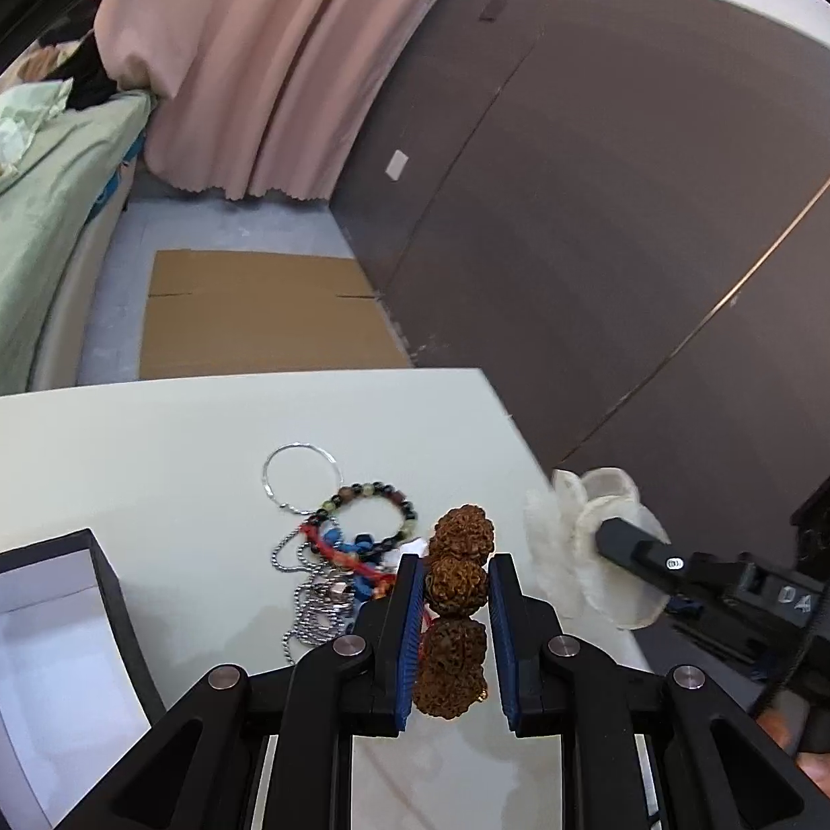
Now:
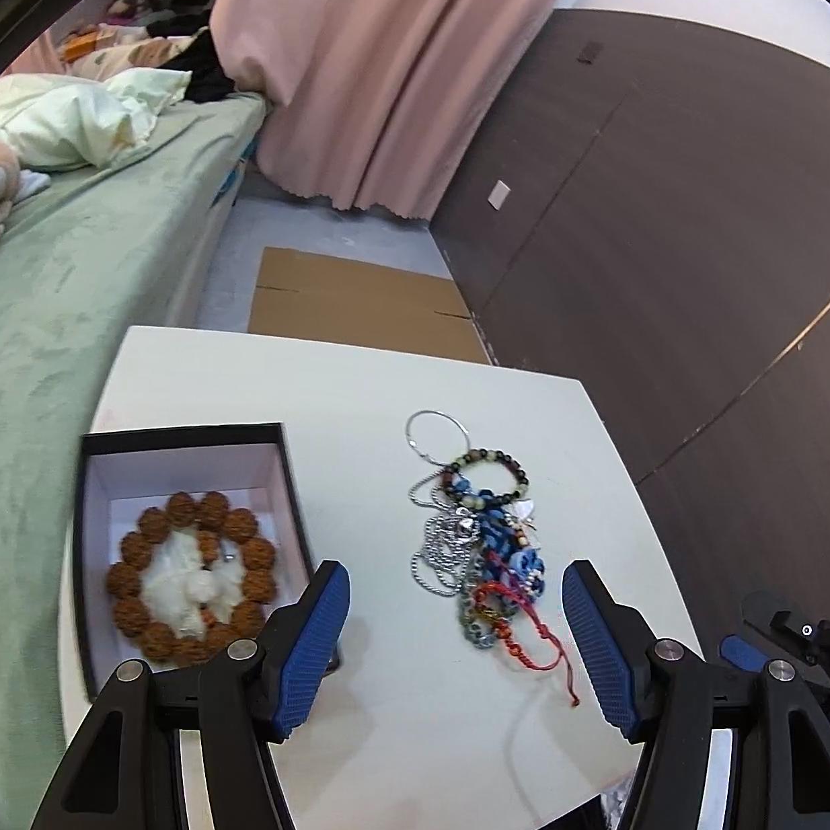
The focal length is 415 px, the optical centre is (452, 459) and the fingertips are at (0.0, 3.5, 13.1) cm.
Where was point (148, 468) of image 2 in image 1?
out of view
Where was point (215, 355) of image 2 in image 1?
[71, 422]
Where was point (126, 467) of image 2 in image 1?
out of view
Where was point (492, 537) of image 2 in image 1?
[370, 602]
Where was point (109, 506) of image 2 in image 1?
out of view
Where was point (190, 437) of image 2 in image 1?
[14, 559]
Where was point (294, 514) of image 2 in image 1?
[111, 624]
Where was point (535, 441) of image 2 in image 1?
[429, 453]
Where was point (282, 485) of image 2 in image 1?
[99, 593]
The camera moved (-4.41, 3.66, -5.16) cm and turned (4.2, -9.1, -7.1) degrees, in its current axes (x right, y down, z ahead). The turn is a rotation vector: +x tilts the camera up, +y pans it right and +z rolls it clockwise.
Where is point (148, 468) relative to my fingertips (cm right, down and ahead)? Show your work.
Same point in image 1: out of view, so can't triangulate
Estimated depth: about 16.2 cm
Right of the camera: about -14.8 cm
Down from the camera: about 0.4 cm
From the fingertips = (right, down, depth) - fingertips = (-14.8, 0.4, 16.2) - (0.0, 3.5, 13.1) = (-14.8, -3.1, 3.1) cm
Would closing now pinch that exact spot? no
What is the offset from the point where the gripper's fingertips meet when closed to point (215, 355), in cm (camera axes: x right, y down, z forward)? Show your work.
Same point in image 1: (71, 422)
Lens distortion: too large to triangulate
Estimated depth: about 25.5 cm
Right of the camera: about -17.0 cm
Down from the camera: about -7.5 cm
From the fingertips = (right, down, depth) - fingertips = (-17.0, -7.5, 25.5) - (0.0, 3.5, 13.1) = (-17.0, -11.0, 12.4) cm
Would closing now pinch that exact spot? no
